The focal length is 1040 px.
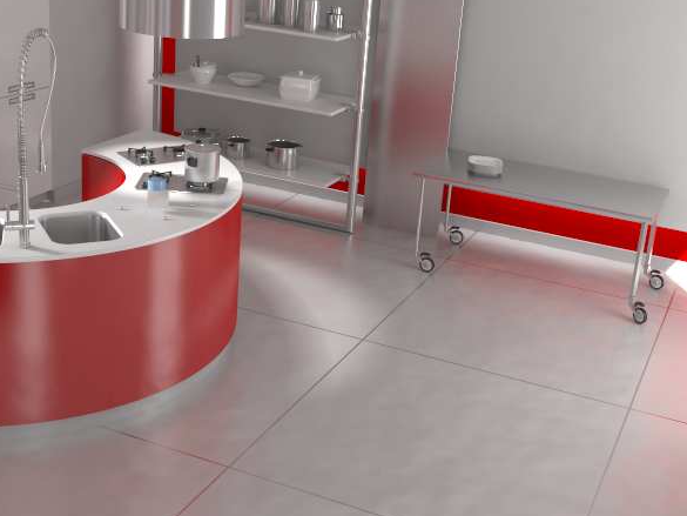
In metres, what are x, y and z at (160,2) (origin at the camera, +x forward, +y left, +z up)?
(5.08, 0.90, 1.25)

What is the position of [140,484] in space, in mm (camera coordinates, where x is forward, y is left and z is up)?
(4449, 853, -951)

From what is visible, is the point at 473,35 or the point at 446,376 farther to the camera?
the point at 473,35

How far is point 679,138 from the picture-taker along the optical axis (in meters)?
6.70

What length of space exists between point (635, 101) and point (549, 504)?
10.6ft

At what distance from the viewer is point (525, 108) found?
23.2 feet

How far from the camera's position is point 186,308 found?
499 cm

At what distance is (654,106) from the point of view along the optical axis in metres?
6.70

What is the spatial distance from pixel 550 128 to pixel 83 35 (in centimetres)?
345

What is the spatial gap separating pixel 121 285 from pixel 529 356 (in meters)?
2.40

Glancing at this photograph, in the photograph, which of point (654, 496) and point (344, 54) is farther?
point (344, 54)

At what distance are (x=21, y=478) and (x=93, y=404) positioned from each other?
1.55 feet

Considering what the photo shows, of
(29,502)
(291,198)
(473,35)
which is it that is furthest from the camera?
(291,198)

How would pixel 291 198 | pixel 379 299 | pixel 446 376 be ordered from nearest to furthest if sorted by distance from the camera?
pixel 446 376
pixel 379 299
pixel 291 198

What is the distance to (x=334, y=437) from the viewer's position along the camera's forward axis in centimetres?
491

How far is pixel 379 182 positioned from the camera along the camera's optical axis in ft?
25.0

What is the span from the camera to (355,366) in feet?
18.4

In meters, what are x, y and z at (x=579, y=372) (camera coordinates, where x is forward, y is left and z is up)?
(5.72, -1.30, -0.62)

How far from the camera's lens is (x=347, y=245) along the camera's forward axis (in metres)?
7.32

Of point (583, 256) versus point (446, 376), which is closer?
point (446, 376)

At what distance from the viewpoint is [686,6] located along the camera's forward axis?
21.1 ft

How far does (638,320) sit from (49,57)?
4381 millimetres

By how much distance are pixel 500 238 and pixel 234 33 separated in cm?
311
